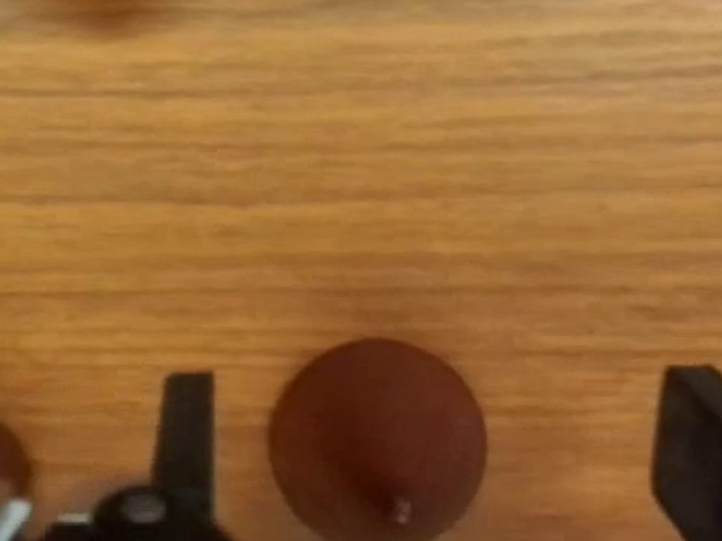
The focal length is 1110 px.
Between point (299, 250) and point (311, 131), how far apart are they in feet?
0.073

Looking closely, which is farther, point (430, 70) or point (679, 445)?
point (430, 70)

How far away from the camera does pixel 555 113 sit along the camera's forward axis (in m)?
0.207

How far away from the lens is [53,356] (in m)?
0.207

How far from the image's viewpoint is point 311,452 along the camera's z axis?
0.201 metres

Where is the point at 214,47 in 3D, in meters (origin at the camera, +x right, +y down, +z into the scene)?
(-0.027, -0.041, 0.203)

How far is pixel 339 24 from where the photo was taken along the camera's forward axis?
0.669 feet

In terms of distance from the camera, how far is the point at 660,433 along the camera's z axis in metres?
0.171

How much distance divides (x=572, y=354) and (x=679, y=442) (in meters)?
0.049

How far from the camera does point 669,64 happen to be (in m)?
0.207

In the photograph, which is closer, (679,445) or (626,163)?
(679,445)

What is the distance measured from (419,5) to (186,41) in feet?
0.141

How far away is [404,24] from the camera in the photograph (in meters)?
0.204

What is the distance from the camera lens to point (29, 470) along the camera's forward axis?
0.684 ft

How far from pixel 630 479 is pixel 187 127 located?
107 millimetres

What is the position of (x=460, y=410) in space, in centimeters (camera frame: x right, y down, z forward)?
(1.8, 2.5, 20.0)

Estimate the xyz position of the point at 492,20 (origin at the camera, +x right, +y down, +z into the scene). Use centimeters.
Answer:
(2.3, -4.5, 20.5)

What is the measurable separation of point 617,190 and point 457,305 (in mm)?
36

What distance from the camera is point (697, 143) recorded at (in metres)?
0.209

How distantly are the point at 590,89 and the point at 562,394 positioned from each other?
57mm

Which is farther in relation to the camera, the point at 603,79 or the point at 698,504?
the point at 603,79
